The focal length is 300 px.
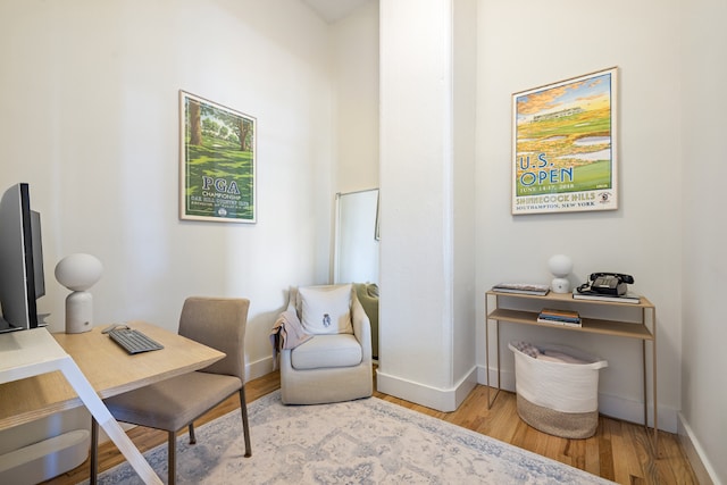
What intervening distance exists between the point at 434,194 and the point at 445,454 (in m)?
1.53

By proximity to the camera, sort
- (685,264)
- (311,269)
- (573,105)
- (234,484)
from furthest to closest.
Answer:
(311,269) → (573,105) → (685,264) → (234,484)

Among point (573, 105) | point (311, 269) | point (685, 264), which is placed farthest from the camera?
point (311, 269)

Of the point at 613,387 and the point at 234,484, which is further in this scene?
the point at 613,387

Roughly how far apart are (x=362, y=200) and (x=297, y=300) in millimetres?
1172

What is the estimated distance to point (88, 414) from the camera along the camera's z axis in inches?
66.7

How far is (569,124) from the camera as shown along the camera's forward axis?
2084 millimetres

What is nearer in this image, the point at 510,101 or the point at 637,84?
the point at 637,84

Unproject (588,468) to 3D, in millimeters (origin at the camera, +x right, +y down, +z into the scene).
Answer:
(1124, 1127, 1518)

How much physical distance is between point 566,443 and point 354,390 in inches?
50.3

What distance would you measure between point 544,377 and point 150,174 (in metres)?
2.73

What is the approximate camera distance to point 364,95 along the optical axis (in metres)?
3.08

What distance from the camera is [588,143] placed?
2.03 metres

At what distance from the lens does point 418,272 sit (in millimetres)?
2174

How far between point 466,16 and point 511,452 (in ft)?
9.40

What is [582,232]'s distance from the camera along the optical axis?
6.81 ft

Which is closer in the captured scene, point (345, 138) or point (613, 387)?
point (613, 387)

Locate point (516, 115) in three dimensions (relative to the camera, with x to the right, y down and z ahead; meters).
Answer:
(1.14, -0.95, 2.27)

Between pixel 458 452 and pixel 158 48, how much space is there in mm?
3017

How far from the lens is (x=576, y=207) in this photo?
2064 mm

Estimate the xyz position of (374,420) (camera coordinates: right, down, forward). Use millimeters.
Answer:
(68, 1119, 1911)

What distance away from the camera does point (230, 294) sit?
93.0 inches

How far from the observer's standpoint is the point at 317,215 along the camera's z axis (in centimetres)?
313
